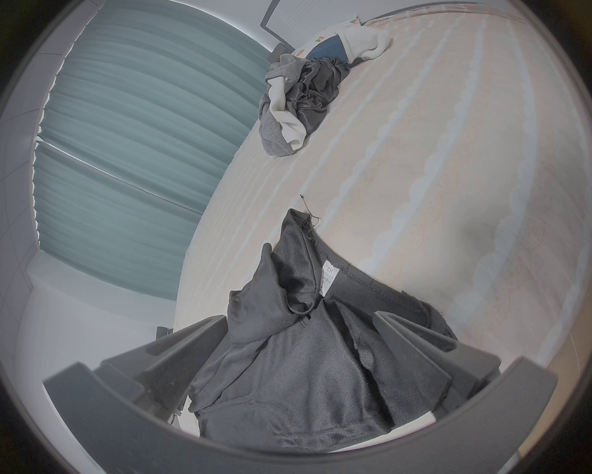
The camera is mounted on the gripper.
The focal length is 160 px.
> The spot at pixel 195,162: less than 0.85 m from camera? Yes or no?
no
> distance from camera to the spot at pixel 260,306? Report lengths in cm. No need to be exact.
18 cm
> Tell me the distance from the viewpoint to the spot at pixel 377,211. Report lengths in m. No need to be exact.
0.14 m
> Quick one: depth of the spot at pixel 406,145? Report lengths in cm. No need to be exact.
13 cm
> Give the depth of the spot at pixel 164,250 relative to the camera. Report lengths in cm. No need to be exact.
159 cm
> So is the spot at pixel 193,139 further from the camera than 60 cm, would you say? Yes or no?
yes
